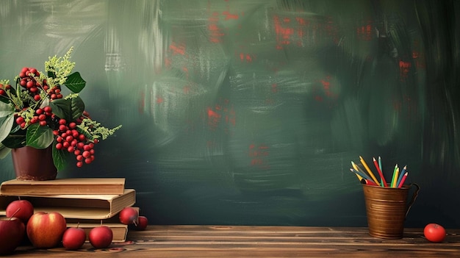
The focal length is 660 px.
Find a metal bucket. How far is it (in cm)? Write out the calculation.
Location: (387, 209)
Edge pixels: (380, 237), (394, 188)
Apparent span = sqrt((394 - 380)**2 + (237 - 188)**2) = 51 px
True span ~ 9.6 cm
Depth = focal length * true span / apparent span = 660 * 9.6 / 51 = 124.2 cm
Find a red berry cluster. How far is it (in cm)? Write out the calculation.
Location: (74, 142)
Edge pixels: (58, 121), (92, 161)
Apparent span = sqrt((92 - 58)**2 + (161 - 121)**2) = 52 px
True span ~ 9.5 cm
Depth = focal length * true span / apparent span = 660 * 9.5 / 52 = 120.6 cm
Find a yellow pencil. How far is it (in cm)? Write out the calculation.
Location: (368, 169)
Edge pixels: (359, 156), (377, 182)
Apparent span = sqrt((377 - 359)**2 + (182 - 156)**2) = 32 px
True span ~ 6.2 cm
Depth = focal length * true span / apparent span = 660 * 6.2 / 32 = 127.9 cm
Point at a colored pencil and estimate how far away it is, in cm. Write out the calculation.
Location: (380, 173)
Edge pixels: (373, 158), (385, 187)
Apparent span = sqrt((385 - 373)**2 + (187 - 158)**2) = 31 px
True span ~ 5.9 cm
Depth = focal length * true span / apparent span = 660 * 5.9 / 31 = 125.6 cm
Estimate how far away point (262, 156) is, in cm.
136.7
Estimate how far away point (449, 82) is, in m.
1.373
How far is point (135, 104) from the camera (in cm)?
136.6
